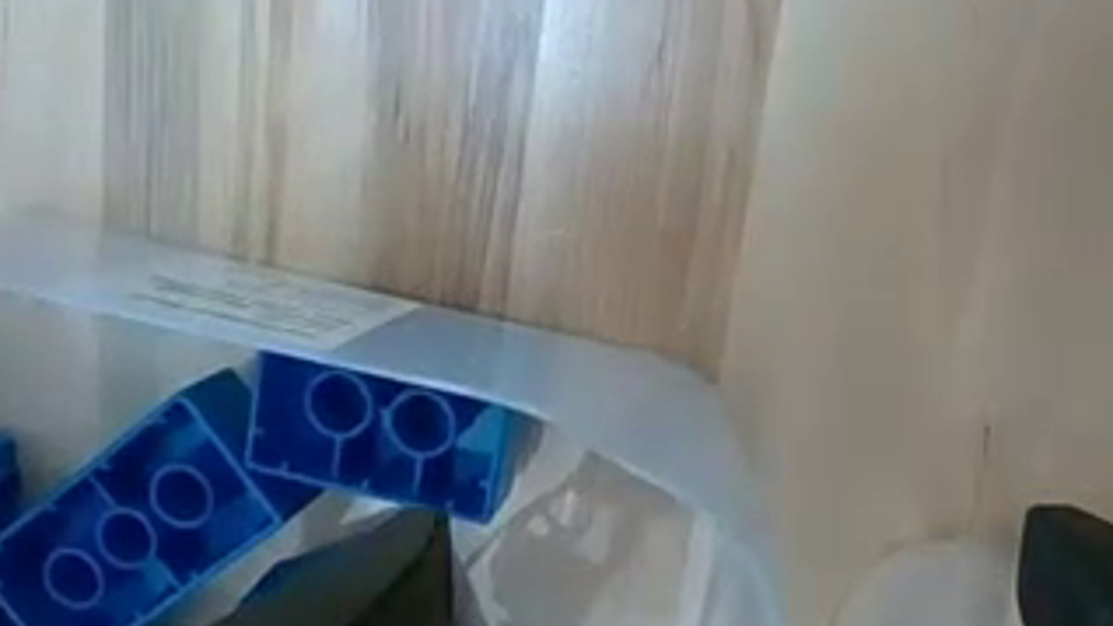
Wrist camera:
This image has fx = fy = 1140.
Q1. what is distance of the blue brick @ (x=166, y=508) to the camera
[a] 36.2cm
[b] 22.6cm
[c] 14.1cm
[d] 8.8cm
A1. b

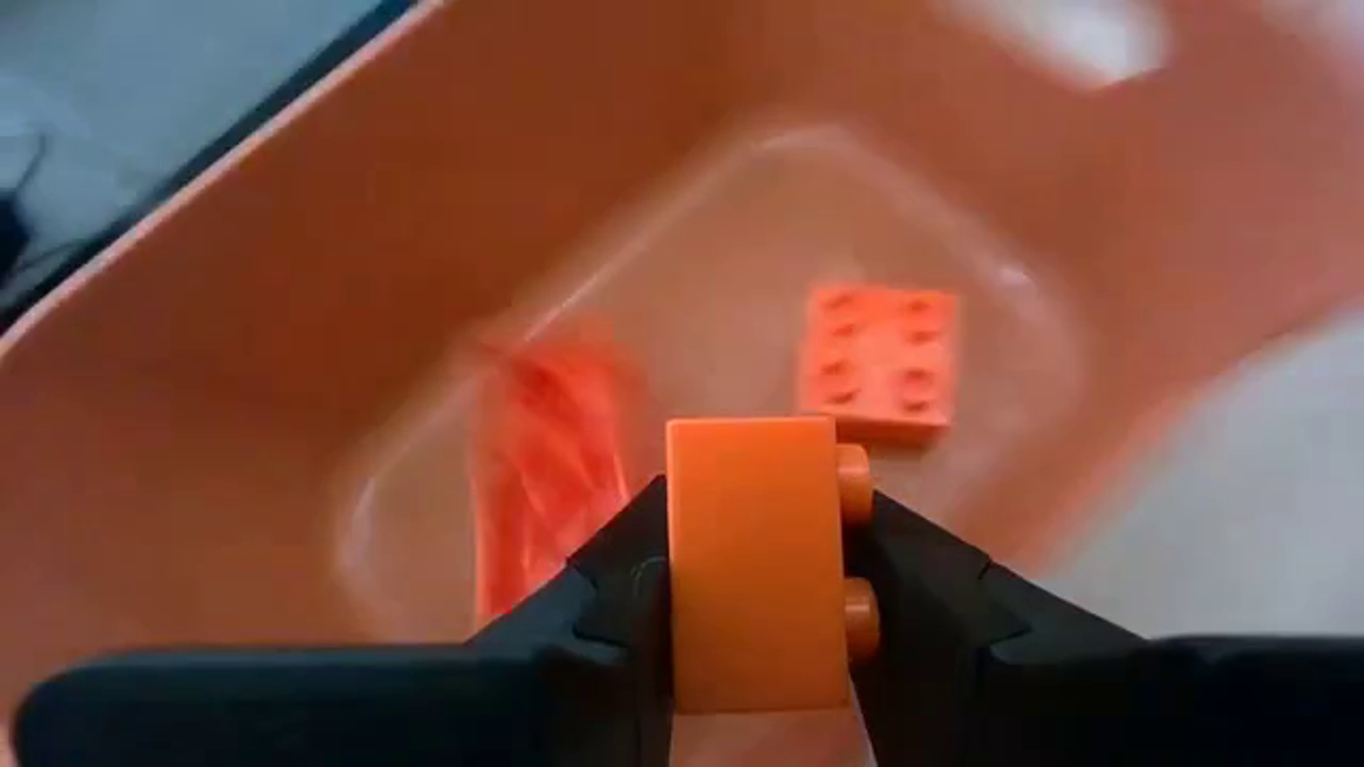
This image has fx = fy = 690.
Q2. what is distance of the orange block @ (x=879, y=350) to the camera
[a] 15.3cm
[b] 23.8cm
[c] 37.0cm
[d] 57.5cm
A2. a

